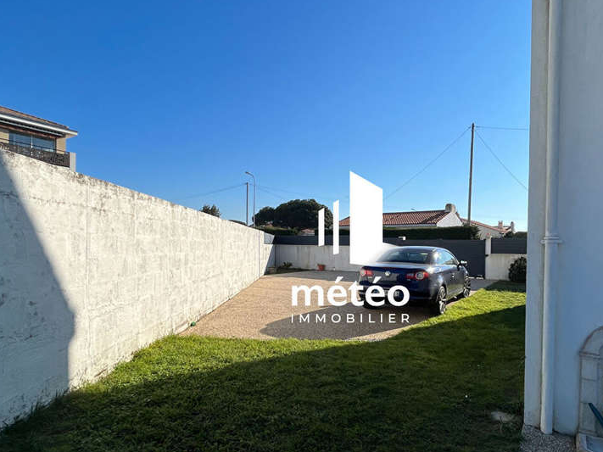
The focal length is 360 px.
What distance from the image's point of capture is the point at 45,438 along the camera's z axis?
8.43ft

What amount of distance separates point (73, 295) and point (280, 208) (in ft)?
122

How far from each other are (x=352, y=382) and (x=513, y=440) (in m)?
1.55

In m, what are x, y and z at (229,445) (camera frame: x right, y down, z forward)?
(-0.49, 1.54, 2.41)

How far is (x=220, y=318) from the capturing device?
6968 millimetres

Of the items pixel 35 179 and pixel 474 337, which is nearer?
pixel 35 179

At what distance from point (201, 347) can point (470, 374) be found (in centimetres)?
339

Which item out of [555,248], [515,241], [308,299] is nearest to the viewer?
[555,248]

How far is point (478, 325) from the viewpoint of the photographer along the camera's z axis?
5925 millimetres

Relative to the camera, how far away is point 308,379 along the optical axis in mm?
3597

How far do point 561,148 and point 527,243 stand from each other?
757 mm

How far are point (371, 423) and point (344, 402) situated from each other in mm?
407

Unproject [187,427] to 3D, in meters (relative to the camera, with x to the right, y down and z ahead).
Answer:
(-0.86, 1.55, 2.68)

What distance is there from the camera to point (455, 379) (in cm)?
355

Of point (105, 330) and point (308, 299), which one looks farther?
point (308, 299)

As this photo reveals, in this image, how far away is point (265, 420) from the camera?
2.77 meters

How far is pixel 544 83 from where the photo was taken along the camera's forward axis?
2690 millimetres

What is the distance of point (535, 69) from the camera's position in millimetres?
2737

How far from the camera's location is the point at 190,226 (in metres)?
6.35

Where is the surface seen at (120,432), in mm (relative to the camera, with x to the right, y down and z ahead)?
(-1332, 1555, 2666)

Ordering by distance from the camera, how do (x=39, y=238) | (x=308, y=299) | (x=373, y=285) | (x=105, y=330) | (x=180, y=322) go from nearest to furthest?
(x=39, y=238)
(x=105, y=330)
(x=180, y=322)
(x=373, y=285)
(x=308, y=299)

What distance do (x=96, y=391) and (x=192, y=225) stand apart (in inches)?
135

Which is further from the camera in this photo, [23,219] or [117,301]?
[117,301]
